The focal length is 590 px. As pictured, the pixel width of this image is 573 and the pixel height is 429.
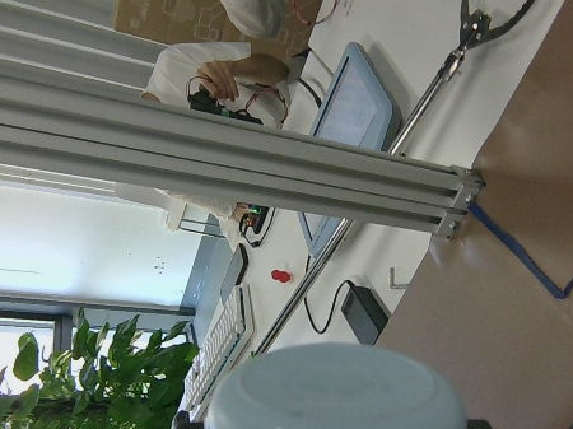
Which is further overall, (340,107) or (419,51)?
(340,107)

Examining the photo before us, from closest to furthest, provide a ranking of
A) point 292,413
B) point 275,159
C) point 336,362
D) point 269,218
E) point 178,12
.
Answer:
1. point 292,413
2. point 336,362
3. point 275,159
4. point 269,218
5. point 178,12

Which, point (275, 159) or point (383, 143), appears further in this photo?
point (383, 143)

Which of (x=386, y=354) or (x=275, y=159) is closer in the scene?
(x=386, y=354)

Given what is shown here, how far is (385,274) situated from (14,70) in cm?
55.0

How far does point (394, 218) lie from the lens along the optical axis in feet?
1.799

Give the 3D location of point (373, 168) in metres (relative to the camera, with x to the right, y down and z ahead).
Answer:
(0.075, -0.040, 0.514)

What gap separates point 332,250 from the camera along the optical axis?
0.862 meters

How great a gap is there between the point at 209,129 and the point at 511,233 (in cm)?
27.8

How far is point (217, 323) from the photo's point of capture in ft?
4.530

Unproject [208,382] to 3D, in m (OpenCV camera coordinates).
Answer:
(-0.185, 0.397, 1.385)

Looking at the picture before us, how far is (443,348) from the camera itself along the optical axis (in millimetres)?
581

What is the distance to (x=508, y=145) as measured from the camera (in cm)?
53.9

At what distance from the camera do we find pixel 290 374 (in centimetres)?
13.6

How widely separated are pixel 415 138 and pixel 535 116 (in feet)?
0.965

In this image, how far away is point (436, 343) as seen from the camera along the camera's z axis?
1.942ft

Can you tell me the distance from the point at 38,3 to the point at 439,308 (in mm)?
3037

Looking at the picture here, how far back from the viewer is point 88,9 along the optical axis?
308.8cm

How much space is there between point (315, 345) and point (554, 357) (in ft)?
1.244

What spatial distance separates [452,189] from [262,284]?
72.6 centimetres

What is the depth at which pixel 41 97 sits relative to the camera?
0.409 metres

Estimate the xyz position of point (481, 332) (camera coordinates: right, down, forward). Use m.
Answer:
(0.178, 0.108, 0.537)

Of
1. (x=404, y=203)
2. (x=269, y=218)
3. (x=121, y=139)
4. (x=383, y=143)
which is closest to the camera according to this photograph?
(x=121, y=139)
